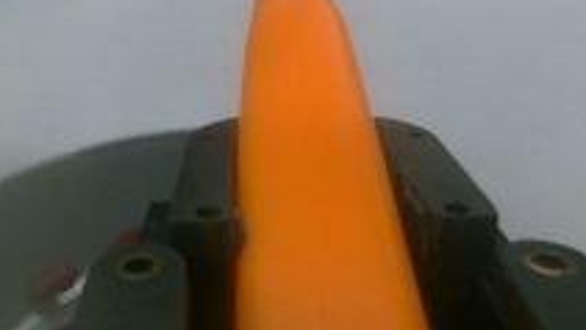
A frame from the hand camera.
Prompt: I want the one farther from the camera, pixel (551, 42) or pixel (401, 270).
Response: pixel (551, 42)

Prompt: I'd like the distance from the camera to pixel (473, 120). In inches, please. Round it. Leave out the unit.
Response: 8

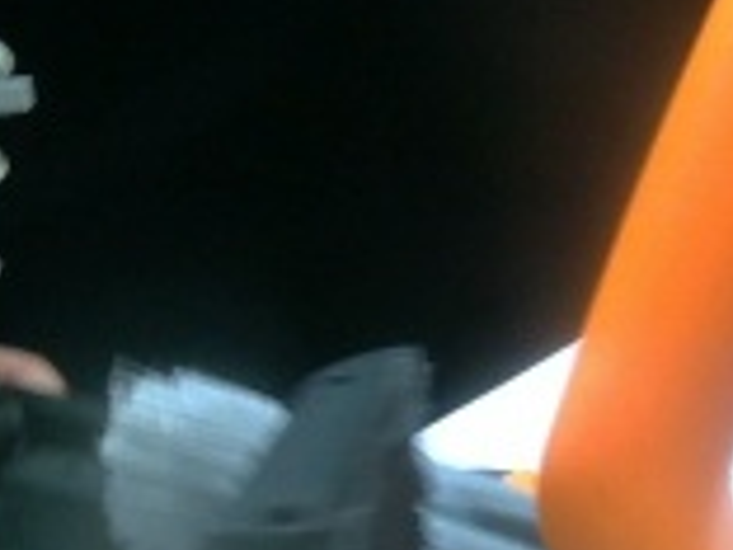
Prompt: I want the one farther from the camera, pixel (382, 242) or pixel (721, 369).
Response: pixel (382, 242)

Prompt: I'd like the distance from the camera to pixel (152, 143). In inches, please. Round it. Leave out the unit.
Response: 43

